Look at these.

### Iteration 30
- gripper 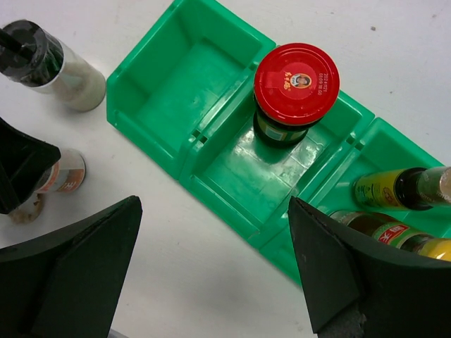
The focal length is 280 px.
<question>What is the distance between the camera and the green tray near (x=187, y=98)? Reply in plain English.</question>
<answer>Its depth is about 36.3 cm.</answer>
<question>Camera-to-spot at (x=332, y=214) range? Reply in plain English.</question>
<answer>Close to 32.1 cm.</answer>

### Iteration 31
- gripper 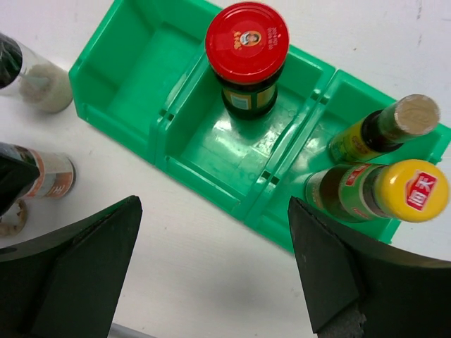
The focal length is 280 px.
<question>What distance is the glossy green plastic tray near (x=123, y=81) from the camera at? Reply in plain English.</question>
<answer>It's about 36.4 cm away.</answer>
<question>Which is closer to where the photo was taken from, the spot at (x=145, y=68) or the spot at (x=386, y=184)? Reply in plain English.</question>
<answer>The spot at (x=386, y=184) is the nearer one.</answer>
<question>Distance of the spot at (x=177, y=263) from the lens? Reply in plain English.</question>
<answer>About 34.4 cm from the camera.</answer>

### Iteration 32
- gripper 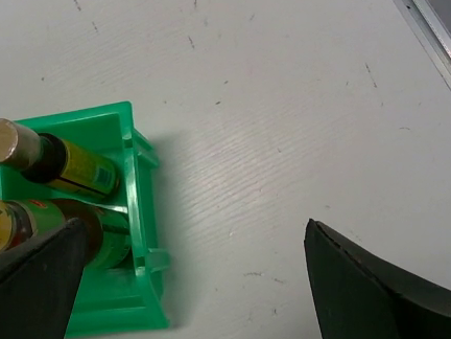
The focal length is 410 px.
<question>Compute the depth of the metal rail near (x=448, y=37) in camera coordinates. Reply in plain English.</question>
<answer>Looks like 39.7 cm.</answer>
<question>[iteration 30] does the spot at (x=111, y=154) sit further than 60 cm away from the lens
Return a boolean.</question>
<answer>False</answer>
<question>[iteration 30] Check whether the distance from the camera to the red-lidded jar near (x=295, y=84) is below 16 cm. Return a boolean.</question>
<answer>False</answer>
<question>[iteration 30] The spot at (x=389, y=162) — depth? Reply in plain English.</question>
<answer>28.8 cm from the camera.</answer>
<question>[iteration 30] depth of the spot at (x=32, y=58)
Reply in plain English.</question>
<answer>27.0 cm or so.</answer>
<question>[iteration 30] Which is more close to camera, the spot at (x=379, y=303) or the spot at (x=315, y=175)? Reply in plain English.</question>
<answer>Looks like the spot at (x=379, y=303).</answer>
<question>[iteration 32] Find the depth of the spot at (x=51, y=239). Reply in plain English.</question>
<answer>Close to 11.7 cm.</answer>
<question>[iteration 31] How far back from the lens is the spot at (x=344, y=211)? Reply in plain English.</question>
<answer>20.7 cm.</answer>
